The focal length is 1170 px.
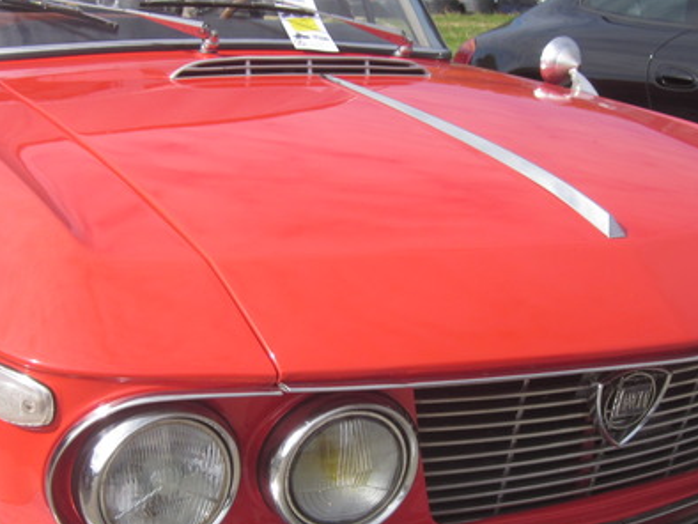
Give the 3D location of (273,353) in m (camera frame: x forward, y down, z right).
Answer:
(1.55, 0.12, -0.10)

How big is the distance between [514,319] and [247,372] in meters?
0.41

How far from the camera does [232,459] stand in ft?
5.15

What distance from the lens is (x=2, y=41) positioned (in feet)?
8.95

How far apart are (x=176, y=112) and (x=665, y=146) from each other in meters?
1.01

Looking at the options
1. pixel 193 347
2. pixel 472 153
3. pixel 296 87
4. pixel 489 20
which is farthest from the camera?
pixel 489 20

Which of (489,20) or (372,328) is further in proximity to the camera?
(489,20)

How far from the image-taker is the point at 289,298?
1626 millimetres

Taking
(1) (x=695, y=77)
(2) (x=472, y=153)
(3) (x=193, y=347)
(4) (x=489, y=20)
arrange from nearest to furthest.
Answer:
(3) (x=193, y=347), (2) (x=472, y=153), (1) (x=695, y=77), (4) (x=489, y=20)

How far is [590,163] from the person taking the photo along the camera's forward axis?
2.22 meters

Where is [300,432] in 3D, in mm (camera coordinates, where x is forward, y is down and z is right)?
(1571, 232, -66)

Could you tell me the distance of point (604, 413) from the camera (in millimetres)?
1801

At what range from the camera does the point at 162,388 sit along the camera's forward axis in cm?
151

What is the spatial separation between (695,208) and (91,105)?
1.17 meters

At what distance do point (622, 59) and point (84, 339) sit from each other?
3608mm

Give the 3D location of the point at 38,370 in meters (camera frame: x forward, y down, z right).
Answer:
(1.52, 0.14, -0.41)

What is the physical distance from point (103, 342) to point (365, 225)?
48 cm

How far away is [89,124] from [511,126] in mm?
856

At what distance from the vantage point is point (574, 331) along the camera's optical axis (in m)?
1.70

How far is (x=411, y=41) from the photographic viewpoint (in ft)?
11.0

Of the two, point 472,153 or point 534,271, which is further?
point 472,153

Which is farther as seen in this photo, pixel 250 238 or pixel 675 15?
pixel 675 15

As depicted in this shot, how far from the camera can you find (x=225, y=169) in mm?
1996
